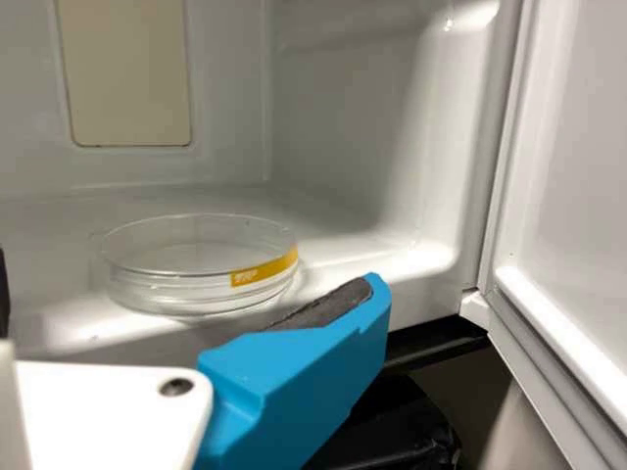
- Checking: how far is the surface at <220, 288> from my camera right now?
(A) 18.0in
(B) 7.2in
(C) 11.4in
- B
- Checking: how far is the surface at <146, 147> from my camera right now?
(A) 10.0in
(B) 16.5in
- B
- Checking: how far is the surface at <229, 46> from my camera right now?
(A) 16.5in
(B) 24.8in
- A
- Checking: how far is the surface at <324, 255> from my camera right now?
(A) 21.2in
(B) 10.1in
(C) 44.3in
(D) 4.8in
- B
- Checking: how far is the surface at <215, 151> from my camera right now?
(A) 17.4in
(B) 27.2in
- A
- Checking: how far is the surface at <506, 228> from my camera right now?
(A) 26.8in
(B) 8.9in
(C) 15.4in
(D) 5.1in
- B
